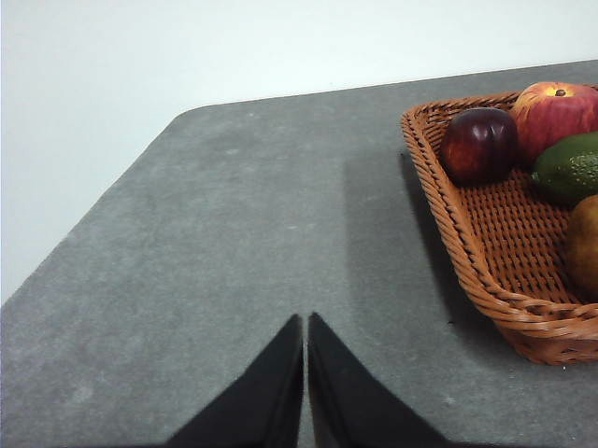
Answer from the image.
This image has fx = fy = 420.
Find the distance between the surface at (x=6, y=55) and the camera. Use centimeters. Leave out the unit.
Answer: 69.2
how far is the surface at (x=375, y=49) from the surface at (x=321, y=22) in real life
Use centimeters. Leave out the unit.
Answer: 9.2
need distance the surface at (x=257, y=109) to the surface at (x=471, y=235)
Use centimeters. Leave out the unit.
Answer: 50.8
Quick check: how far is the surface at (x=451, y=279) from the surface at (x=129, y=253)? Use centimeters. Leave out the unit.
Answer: 27.0
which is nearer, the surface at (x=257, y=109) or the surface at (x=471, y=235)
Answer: surface at (x=471, y=235)
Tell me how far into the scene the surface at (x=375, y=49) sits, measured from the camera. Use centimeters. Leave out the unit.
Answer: 66.5
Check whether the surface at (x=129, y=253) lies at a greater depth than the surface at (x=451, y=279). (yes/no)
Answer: yes
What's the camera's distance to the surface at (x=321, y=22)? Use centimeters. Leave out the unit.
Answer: 64.7
